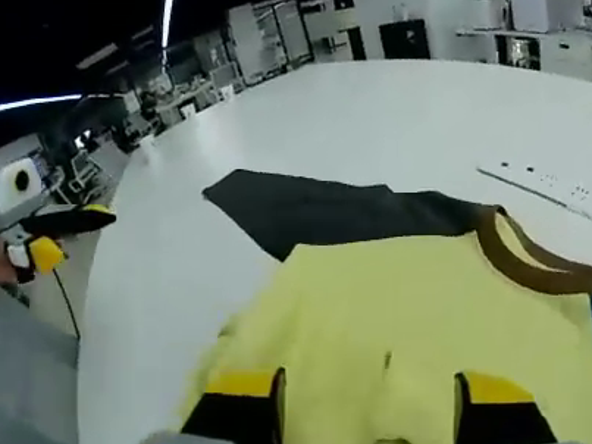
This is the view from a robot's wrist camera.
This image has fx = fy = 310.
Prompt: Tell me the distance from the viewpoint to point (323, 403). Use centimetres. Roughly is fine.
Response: 17 centimetres.

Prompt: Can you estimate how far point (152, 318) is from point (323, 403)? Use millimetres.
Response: 233 millimetres.

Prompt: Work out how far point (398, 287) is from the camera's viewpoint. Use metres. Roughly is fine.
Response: 0.23 metres.

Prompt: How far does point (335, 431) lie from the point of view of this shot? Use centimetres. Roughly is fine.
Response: 15 centimetres.

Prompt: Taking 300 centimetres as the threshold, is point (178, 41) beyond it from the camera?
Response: Yes.

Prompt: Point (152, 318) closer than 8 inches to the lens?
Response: No.

